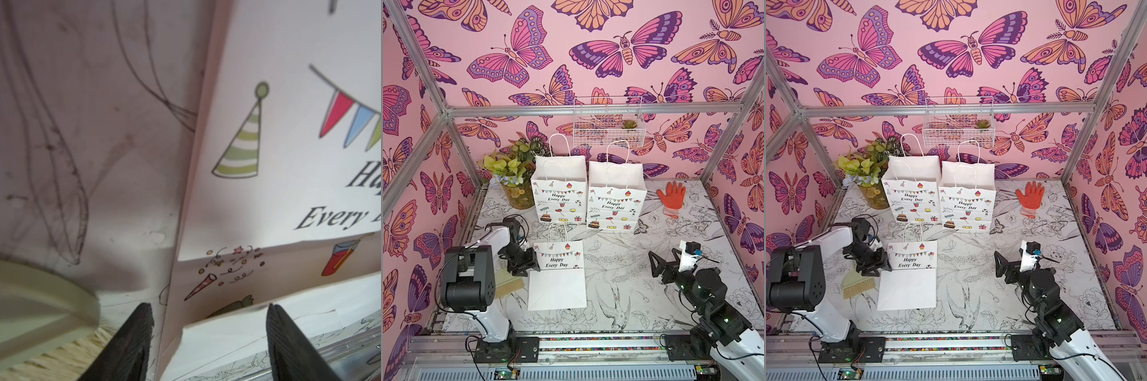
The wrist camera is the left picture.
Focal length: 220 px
the paper bag at (315,170) left-right offset from the fingertips (mm)	40 to the right
Image vertical correction to aim the gripper at the paper bag at (315,170)	up
the paper bag at (315,170) ahead of fingertips along the tool axis (mm)	18
